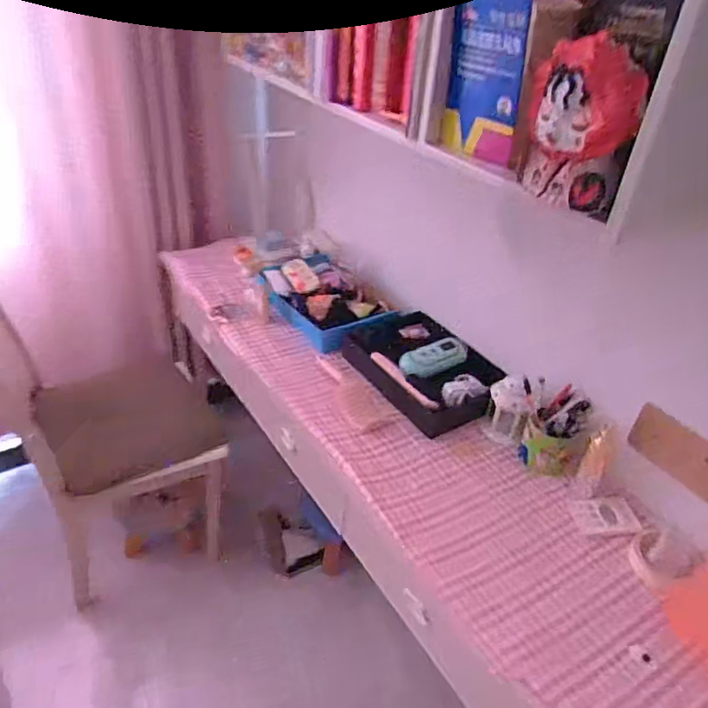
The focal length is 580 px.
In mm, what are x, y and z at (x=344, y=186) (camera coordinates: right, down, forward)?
(-25, -459, 1589)

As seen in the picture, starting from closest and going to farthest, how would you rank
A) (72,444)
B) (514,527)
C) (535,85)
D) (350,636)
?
(535,85), (514,527), (350,636), (72,444)

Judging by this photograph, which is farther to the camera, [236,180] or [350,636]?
[236,180]

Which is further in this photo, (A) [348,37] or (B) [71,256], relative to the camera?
(B) [71,256]

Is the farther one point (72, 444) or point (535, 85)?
point (72, 444)

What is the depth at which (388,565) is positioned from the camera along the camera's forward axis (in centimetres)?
96.3

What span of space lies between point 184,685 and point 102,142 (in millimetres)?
1516

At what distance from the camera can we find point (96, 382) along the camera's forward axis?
1.98 metres

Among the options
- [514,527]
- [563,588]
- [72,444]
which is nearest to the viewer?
[563,588]

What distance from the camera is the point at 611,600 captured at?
2.794ft

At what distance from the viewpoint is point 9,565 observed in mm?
1746

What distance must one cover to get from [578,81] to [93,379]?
1785 mm

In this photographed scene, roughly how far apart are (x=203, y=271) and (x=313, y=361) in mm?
539

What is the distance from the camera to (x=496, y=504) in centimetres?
99.9

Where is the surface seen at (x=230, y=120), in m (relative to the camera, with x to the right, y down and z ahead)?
(-0.377, -0.715, 1.781)

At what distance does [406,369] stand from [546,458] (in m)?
0.32

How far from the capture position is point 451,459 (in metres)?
1.07

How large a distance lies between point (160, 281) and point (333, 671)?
1.24m

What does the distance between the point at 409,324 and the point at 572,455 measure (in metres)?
0.48

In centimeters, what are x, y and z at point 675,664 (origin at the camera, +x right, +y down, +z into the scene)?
(43.7, 42.2, 79.0)

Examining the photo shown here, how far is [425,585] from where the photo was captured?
0.90 m

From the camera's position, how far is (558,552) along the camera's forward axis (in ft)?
3.02

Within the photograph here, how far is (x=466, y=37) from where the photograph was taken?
85.0cm
